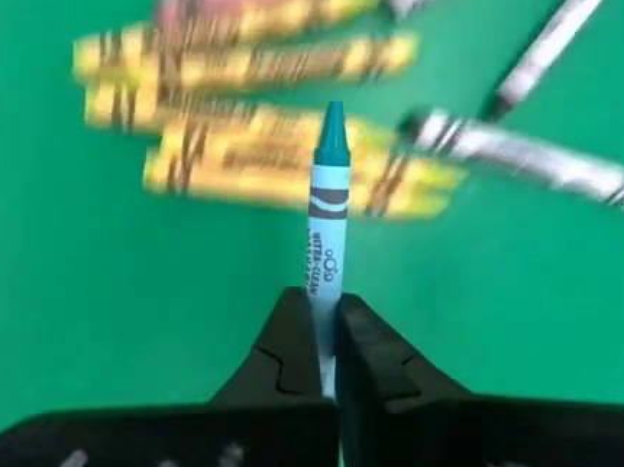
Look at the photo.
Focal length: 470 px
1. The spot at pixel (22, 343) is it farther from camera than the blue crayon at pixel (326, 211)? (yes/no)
yes
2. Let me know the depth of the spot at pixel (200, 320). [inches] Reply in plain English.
In this image, the depth of the spot at pixel (200, 320) is roughly 5.5 in.
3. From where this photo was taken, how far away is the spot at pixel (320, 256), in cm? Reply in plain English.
The range from the camera to the spot at pixel (320, 256) is 9.7 cm.
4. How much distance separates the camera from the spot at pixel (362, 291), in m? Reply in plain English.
From the lens, the spot at pixel (362, 291) is about 0.144 m away.
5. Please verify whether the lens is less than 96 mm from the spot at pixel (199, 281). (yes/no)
no
